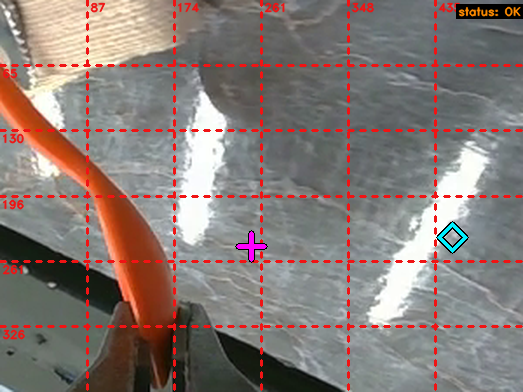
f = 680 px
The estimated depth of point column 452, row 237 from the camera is 15.2 centimeters.
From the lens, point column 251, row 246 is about 18.0 centimeters away.
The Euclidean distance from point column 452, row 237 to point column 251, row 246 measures 5.2 centimeters.
